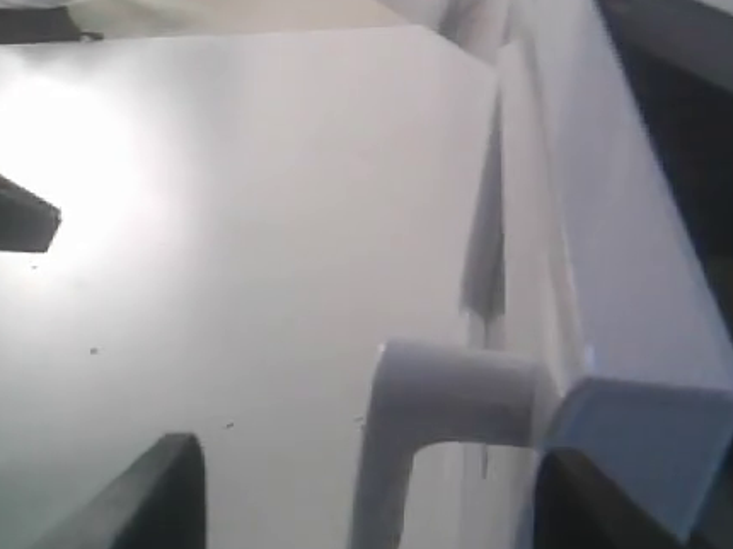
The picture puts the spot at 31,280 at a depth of 0.632 m.
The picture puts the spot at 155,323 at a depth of 0.593 m.
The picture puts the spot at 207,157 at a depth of 0.838 m.
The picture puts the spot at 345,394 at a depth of 0.537 m.
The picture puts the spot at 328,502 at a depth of 0.460 m.
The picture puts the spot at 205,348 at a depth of 0.570 m.
